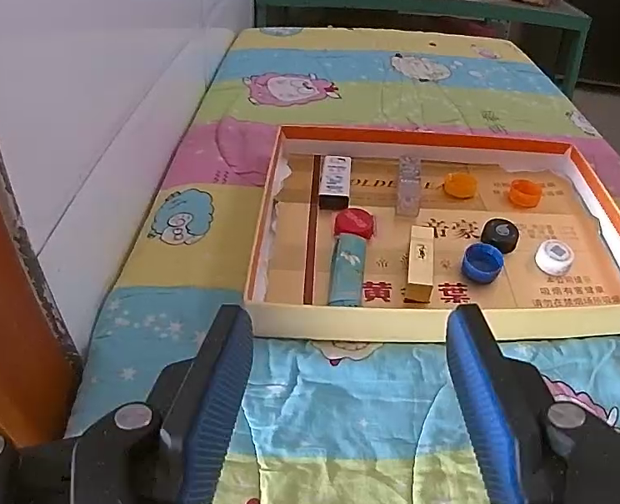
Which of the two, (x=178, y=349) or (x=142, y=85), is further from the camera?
(x=142, y=85)

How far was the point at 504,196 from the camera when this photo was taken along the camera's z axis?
44.6 cm

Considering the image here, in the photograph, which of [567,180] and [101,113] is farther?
[567,180]

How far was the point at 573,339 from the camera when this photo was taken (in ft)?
1.056

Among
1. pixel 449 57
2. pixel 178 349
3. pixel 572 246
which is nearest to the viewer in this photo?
pixel 178 349

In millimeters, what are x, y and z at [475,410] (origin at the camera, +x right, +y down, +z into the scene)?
(30, 31, 90)

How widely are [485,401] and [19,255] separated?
249 mm

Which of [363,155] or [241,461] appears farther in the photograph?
[363,155]

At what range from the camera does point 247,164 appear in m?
0.482

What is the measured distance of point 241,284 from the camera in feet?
1.184

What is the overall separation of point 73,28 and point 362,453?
301 millimetres

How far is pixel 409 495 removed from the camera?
24.8cm

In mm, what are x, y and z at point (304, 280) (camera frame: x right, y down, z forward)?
(-4, 21, 365)

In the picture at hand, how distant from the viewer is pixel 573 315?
0.306 meters

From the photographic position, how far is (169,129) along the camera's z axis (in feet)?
1.617

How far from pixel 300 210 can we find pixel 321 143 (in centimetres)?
9.7

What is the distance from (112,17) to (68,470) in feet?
1.118

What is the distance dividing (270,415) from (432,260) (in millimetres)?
156

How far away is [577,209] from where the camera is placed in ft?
1.400

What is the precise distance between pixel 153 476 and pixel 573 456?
0.065m

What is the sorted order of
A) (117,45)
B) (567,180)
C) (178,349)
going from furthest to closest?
1. (567,180)
2. (117,45)
3. (178,349)

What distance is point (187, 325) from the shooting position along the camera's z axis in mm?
332

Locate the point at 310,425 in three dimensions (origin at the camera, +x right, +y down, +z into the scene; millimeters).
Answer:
(-1, 99, 279)
